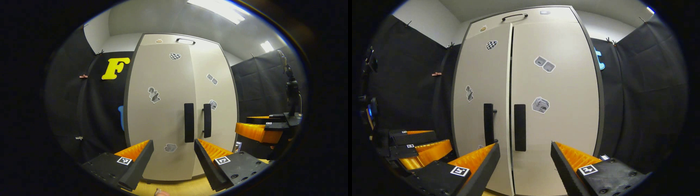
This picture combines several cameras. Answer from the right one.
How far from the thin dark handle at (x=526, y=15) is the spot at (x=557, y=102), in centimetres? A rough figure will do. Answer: 42
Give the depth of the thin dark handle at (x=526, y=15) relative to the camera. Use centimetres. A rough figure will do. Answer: 34
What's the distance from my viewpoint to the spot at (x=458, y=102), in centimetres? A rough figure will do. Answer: 34
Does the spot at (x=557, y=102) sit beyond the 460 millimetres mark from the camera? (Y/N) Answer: N
